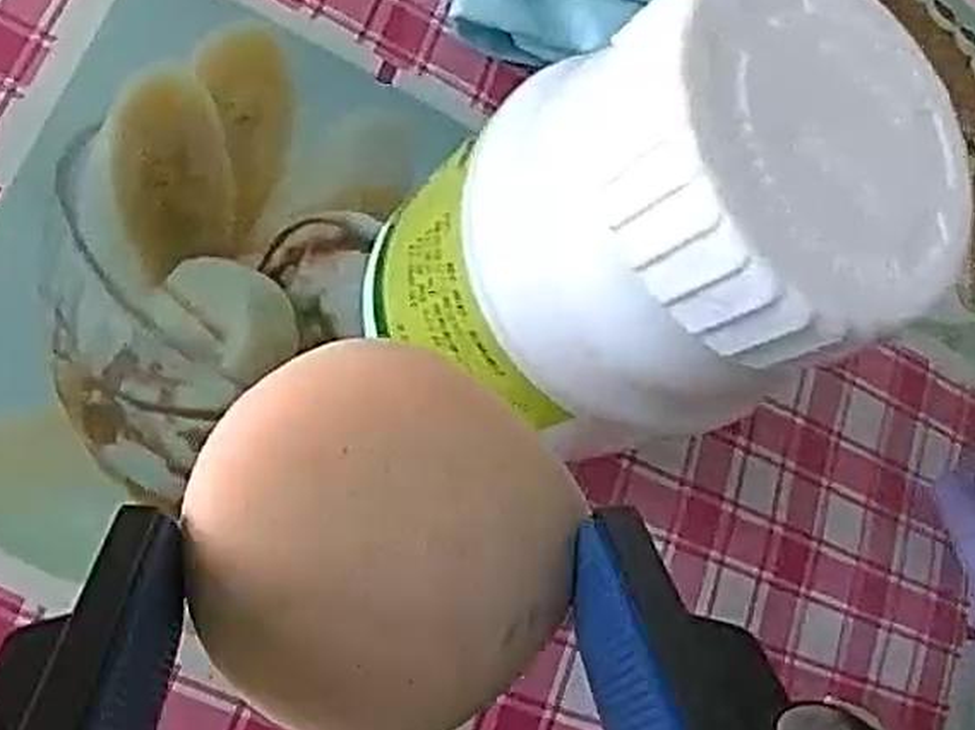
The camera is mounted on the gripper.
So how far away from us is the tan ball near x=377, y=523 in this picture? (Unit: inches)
4.5 inches
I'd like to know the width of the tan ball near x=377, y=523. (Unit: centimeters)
4.6 centimeters
